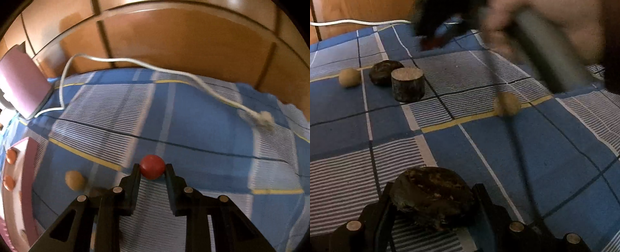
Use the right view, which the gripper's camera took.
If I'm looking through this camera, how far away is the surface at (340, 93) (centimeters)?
Around 20.4cm
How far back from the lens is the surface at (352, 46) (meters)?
Around 0.315m
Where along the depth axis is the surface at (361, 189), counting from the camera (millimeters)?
Around 120mm
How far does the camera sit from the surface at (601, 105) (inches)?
Around 9.5in
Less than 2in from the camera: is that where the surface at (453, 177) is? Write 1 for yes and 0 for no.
0
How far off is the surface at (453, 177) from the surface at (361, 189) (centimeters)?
Around 7.0cm
